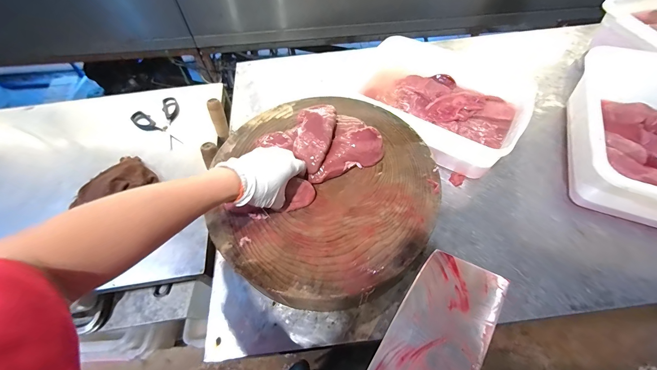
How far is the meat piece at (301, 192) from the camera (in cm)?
45.6
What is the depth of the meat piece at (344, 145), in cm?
49.3
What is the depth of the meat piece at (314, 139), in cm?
49.1
